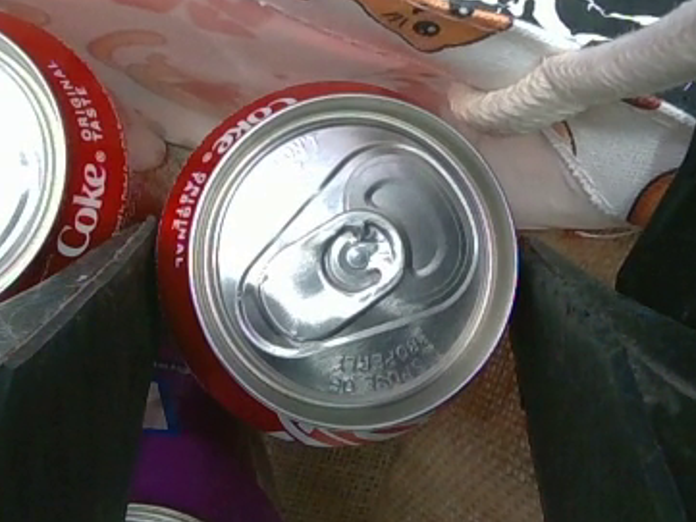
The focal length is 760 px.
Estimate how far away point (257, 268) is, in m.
0.122
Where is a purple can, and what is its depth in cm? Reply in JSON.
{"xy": [197, 455], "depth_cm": 13.7}
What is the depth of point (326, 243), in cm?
12.3
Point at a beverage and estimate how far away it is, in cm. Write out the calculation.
Position in the image: (340, 243)
Edge pixels: (196, 372), (473, 151)
Apparent size = sqrt((473 - 196)^2 + (372 - 151)^2) = 354 px
Real size ≈ 5.8 cm
Distance from the camera = focal length * real size / apparent size = 760 * 5.8 / 354 = 12.5 cm
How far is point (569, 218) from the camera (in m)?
0.145
